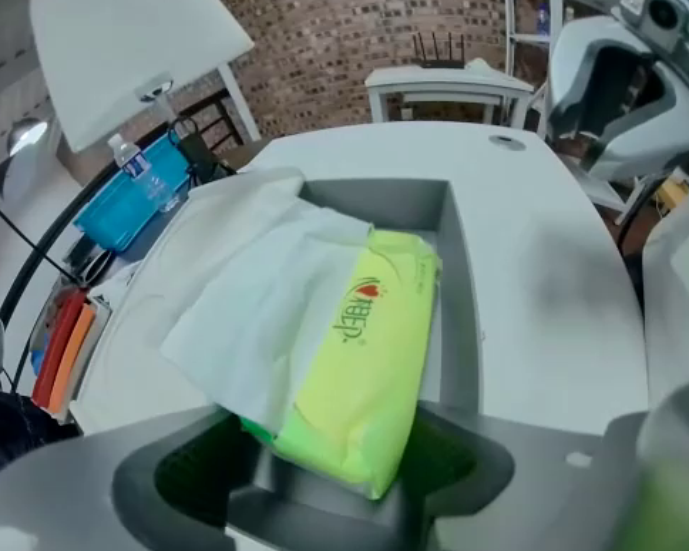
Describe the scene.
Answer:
A gripper's dark jaws are around a lime-green tissue pack, with white tissue beside it, over a grey recess in a white table. A blue bin and a plastic bottle are on the left, and part of a white and grey robotic device is at the upper right. A brick-patterned wall and a small white table with a black router-like device are in the background.
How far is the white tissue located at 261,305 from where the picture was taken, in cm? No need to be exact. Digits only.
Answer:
10
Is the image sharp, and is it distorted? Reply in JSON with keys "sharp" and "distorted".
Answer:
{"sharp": false, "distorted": true}
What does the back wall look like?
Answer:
It has a brown brick pattern.
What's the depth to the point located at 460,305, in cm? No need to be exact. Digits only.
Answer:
12
